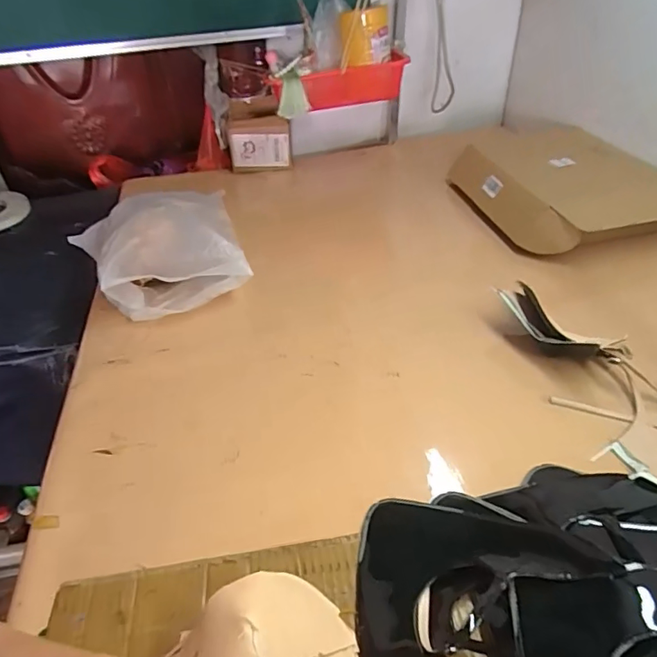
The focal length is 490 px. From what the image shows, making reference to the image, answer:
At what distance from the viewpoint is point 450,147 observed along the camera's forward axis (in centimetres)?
112.9

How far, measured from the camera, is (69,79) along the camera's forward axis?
1.320m

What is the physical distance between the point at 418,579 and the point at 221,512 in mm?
221

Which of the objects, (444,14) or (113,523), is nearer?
(113,523)

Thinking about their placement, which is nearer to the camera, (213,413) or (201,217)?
(213,413)

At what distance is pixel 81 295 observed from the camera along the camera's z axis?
2.697ft

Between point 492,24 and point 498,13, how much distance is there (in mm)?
28

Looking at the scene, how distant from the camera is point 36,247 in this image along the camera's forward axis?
951 mm

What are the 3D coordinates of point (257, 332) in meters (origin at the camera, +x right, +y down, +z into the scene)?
(-0.106, 0.006, 0.730)

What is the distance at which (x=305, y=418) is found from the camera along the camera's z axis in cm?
60.1

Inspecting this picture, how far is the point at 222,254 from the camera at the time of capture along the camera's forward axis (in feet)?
2.492

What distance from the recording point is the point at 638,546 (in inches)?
16.24

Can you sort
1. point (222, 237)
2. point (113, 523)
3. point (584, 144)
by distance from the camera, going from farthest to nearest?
1. point (584, 144)
2. point (222, 237)
3. point (113, 523)

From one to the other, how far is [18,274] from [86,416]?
17.32 inches

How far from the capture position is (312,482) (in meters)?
0.554

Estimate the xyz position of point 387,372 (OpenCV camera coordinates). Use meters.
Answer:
(0.080, 0.059, 0.658)

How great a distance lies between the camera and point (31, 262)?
3.017ft

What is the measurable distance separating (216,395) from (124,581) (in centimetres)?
23.2

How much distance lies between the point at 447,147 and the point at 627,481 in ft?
2.866

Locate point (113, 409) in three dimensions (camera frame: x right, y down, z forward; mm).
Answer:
(-267, 101, 609)

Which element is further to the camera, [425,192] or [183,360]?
[425,192]

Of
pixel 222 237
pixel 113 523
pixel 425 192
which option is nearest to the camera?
pixel 113 523

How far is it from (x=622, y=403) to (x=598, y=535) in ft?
0.728
